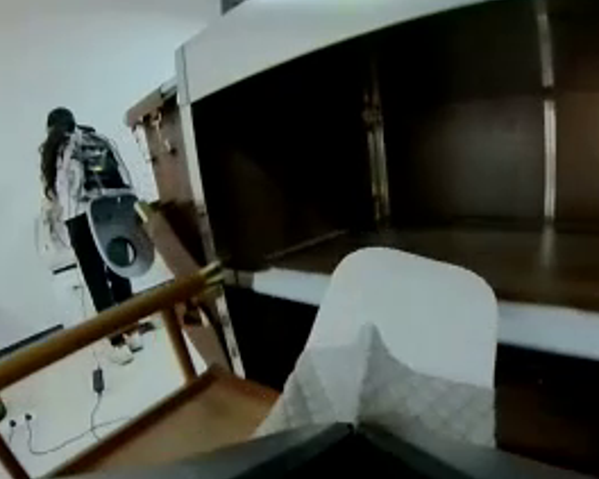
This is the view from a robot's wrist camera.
Would the surface at (559, 1) be farther from the viewpoint than the surface at (563, 171)? Reply YES or NO. NO
What depth does the camera see the surface at (554, 194) at in millimeters? Leave out the unit. 500
Camera-to-surface at (554, 337) range in millimeters? Leave out the unit. 216
Going by depth from the camera, is the surface at (520, 200) the nearer one relative to the surface at (241, 275)? Reply YES or NO. NO
